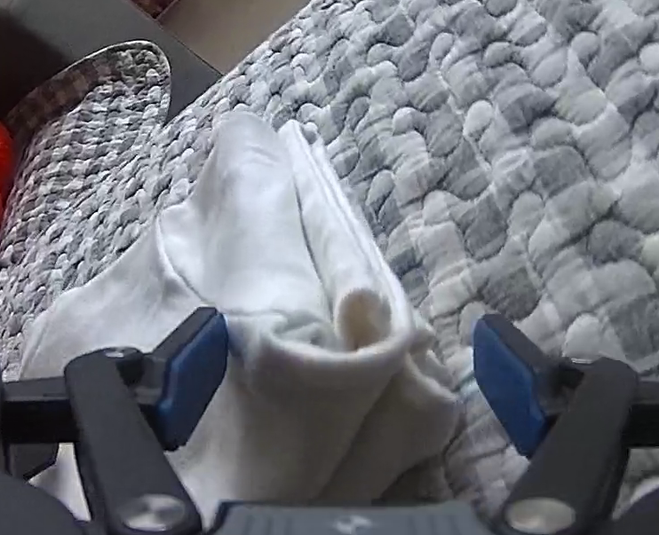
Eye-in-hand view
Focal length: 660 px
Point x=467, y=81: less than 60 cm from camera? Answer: yes
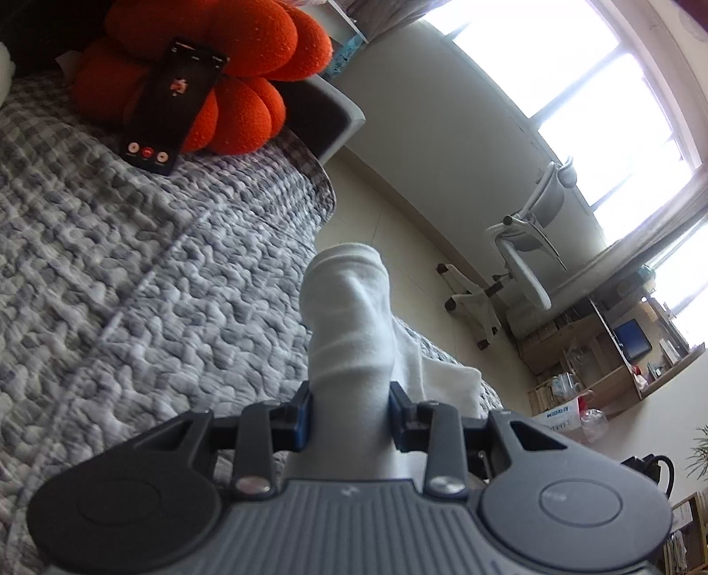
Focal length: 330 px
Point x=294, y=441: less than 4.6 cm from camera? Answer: no
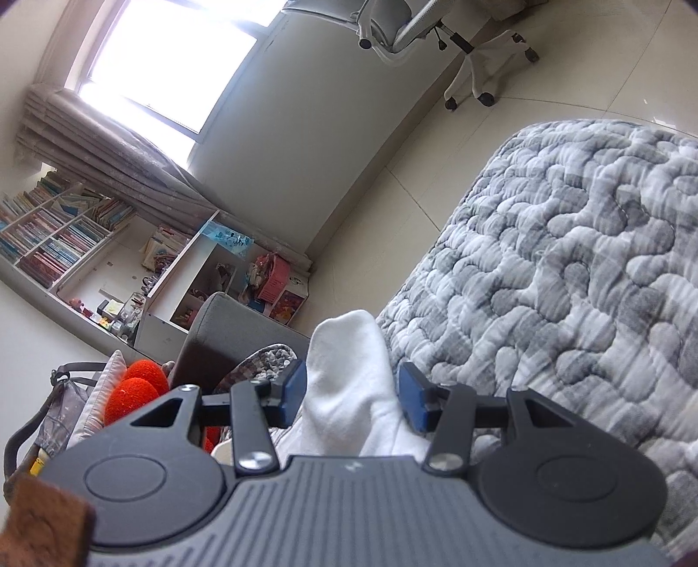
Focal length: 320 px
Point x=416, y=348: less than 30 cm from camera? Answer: yes
